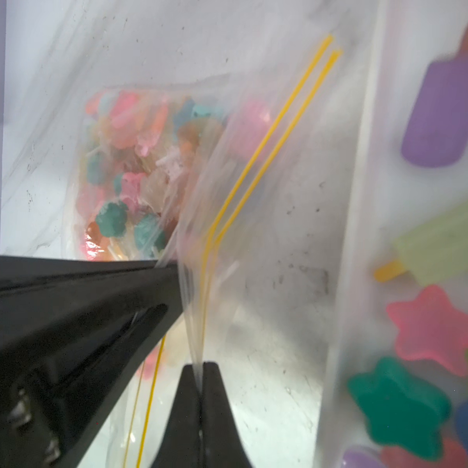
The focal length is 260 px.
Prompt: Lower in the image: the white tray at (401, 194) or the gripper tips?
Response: the gripper tips

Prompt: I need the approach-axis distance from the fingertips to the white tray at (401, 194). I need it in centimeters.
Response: 1.5 cm

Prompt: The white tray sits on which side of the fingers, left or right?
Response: right

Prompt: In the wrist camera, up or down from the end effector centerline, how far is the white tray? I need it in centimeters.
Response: up by 6.0 cm

